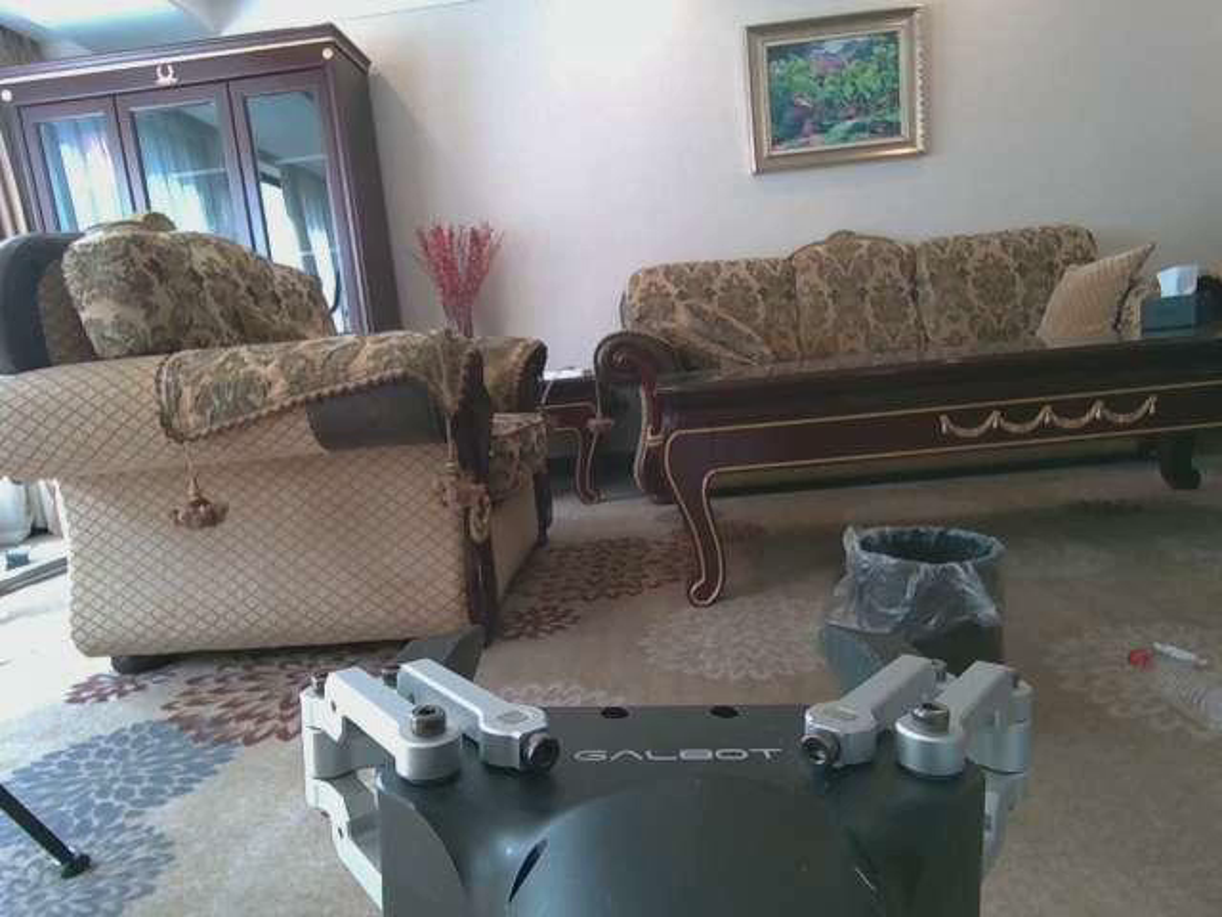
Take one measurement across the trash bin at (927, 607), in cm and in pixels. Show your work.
Real span: about 23.0 cm
Edges: (831, 607), (1001, 607)
Apparent span = 1001 - 831 = 170 px
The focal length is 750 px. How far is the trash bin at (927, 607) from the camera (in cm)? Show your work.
Distance from the camera = focal length * real span / apparent span = 750 * 23.0 / 170 = 101.5 cm
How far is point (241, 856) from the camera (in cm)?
95.1
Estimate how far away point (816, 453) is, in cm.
161.6
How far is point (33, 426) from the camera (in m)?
1.380
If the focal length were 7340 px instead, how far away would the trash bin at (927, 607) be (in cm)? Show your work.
Distance from the camera = focal length * real span / apparent span = 7340 * 23.0 / 170 = 993.1 cm
